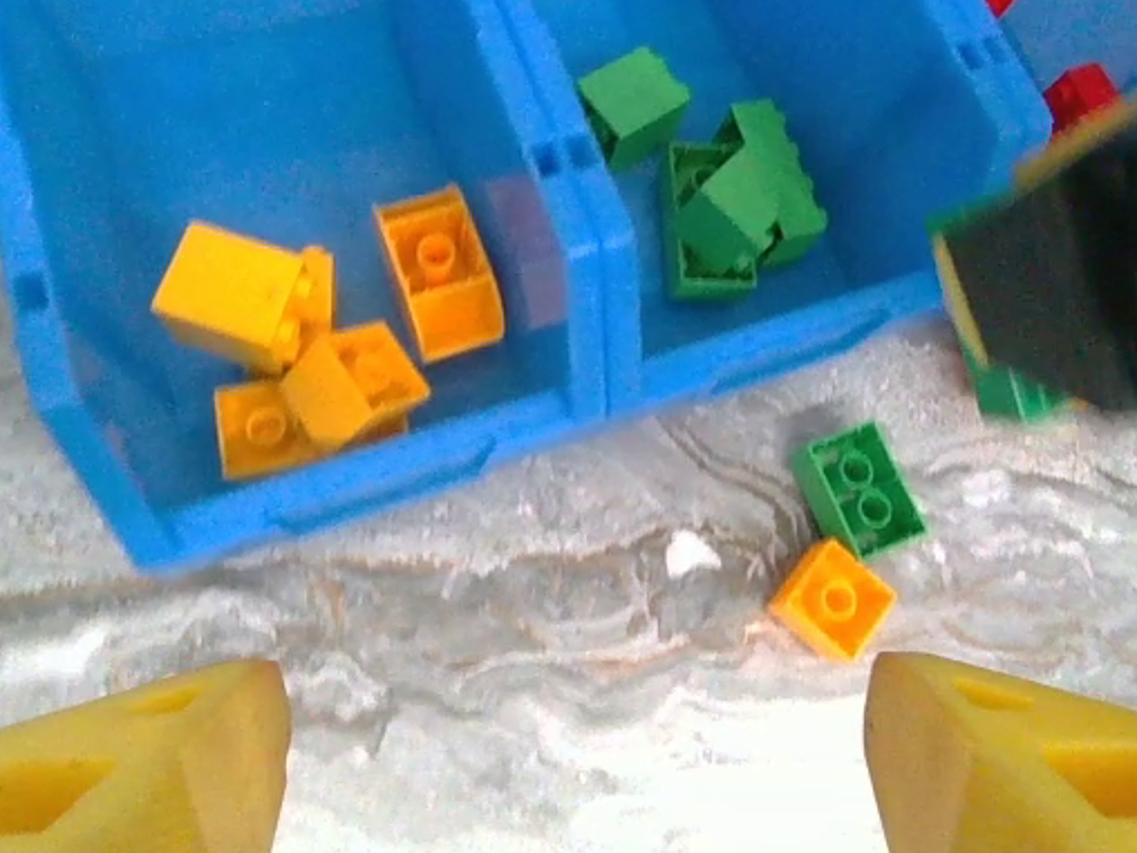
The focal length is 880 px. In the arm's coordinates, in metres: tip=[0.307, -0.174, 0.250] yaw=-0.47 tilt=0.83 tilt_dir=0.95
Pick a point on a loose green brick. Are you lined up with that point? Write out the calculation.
Loose green brick: at (860, 486)
Going straight down, the gripper lands at: (464, 710)
Error right in the image ~ 0.146 m
Error up in the image ~ 0.080 m
Image right, in the arm's axes = (cos(yaw), sin(yaw)) = (cos(-0.47), sin(-0.47)) = (0.892, -0.453)
Image up, in the arm's axes = (-sin(yaw), cos(yaw)) = (0.453, 0.892)
Move = error right * image right + error up * image up = 0.146 * (0.892, -0.453) + 0.080 * (0.453, 0.892) = (0.166, 0.005) m
Goal = tip + move = (0.307, -0.174) + (0.166, 0.005) = (0.473, -0.169) m
Length of the move = sqrt(0.166**2 + 0.005**2) = 0.166 m
Lined up (within 0.02 m)? 0.166 >= 0.02, so no
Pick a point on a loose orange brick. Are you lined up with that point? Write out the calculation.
Loose orange brick: at (833, 598)
Going straight down, the gripper lands at: (464, 710)
Error right in the image ~ 0.134 m
Error up in the image ~ 0.039 m
Image right, in the arm's axes = (cos(yaw), sin(yaw)) = (cos(-0.47), sin(-0.47)) = (0.892, -0.453)
Image up, in the arm's axes = (-sin(yaw), cos(yaw)) = (0.453, 0.892)
Move = error right * image right + error up * image up = 0.134 * (0.892, -0.453) + 0.039 * (0.453, 0.892) = (0.137, -0.026) m
Goal = tip + move = (0.307, -0.174) + (0.137, -0.026) = (0.444, -0.200) m
Length of the move = sqrt(0.137**2 + (-0.026)**2) = 0.139 m
Lined up (within 0.02 m)? 0.139 >= 0.02, so no
